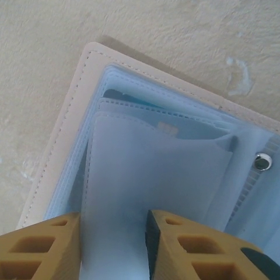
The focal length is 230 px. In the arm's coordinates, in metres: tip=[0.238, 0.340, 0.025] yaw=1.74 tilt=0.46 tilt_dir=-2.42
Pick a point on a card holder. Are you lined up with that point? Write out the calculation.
Card holder: at (163, 163)
Spot straight below the gripper: (117, 221)
Gap right in the image ≈ 0.019 m
Gap up in the image ≈ 0.025 m
Image right, in the arm's axes = (cos(yaw), sin(yaw)) = (cos(1.74), sin(1.74)) = (-0.168, 0.986)
Image up, in the arm's axes = (-sin(yaw), cos(yaw)) = (-0.986, -0.168)
Move = gap right × image right + gap up × image up = 0.019 × (-0.168, 0.986) + 0.025 × (-0.986, -0.168) = (-0.028, 0.015) m
New position = tip + move = (0.238, 0.340) + (-0.028, 0.015) = (0.210, 0.355) m
Distance to move = √((-0.028)² + 0.015²) = 0.032 m
Lined up (within 0.02 m)? 0.032 ≥ 0.02, so no
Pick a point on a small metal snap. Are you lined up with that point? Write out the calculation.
Small metal snap: at (262, 161)
Spot straight below the gripper: (117, 221)
Gap right in the image ≈ 0.053 m
Gap up in the image ≈ 0.026 m
Image right, in the arm's axes = (cos(yaw), sin(yaw)) = (cos(1.74), sin(1.74)) = (-0.168, 0.986)
Image up, in the arm's axes = (-sin(yaw), cos(yaw)) = (-0.986, -0.168)
Move = gap right × image right + gap up × image up = 0.053 × (-0.168, 0.986) + 0.026 × (-0.986, -0.168) = (-0.035, 0.048) m
New position = tip + move = (0.238, 0.340) + (-0.035, 0.048) = (0.203, 0.388) m
Distance to move = √((-0.035)² + 0.048²) = 0.059 m
Lined up (within 0.02 m)? 0.059 ≥ 0.02, so no
